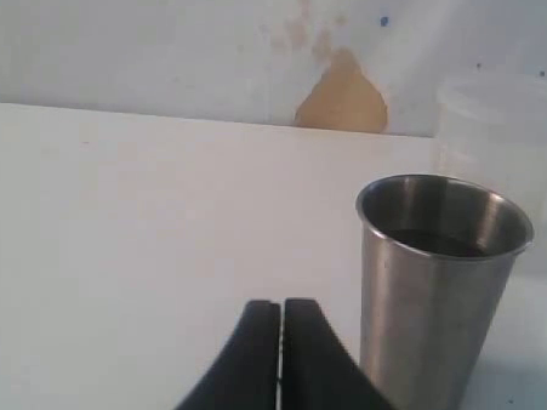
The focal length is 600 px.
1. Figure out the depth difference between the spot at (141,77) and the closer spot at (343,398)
about 607 mm
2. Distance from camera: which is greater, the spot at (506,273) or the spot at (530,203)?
the spot at (530,203)
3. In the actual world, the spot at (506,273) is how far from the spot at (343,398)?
about 248 mm
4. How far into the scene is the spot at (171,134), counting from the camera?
about 683 mm
